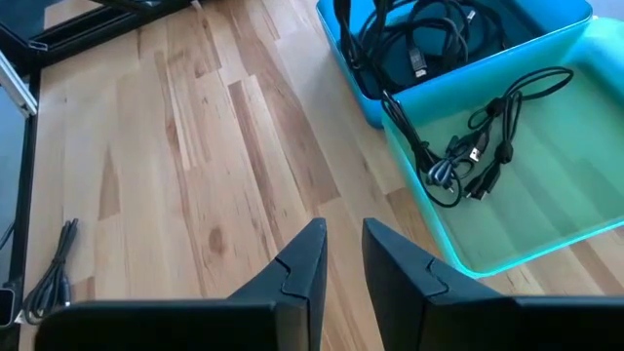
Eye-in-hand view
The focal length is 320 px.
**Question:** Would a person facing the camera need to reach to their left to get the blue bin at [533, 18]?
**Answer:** yes

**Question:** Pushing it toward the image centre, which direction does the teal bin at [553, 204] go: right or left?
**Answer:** left

